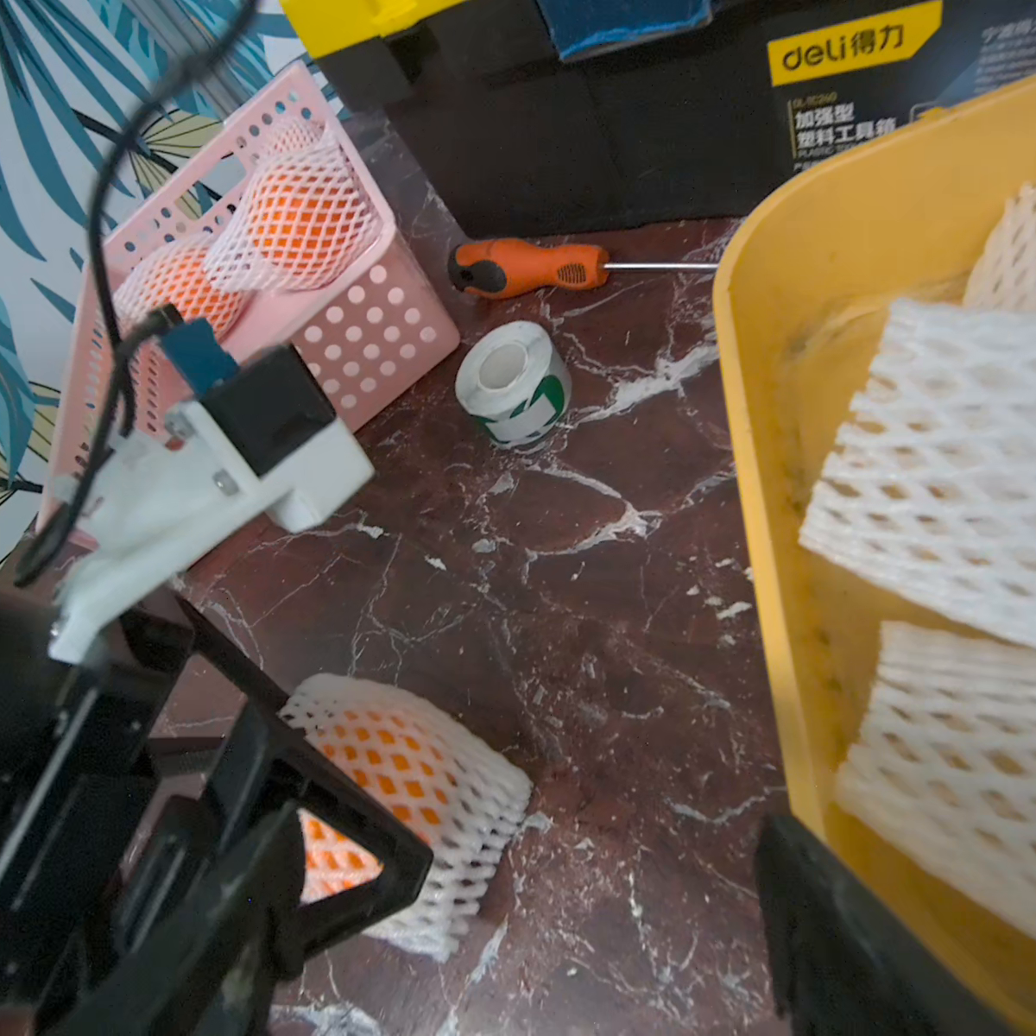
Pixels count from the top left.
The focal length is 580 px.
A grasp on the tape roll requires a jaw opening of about 1.9 inches.
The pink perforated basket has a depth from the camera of 12.4 inches.
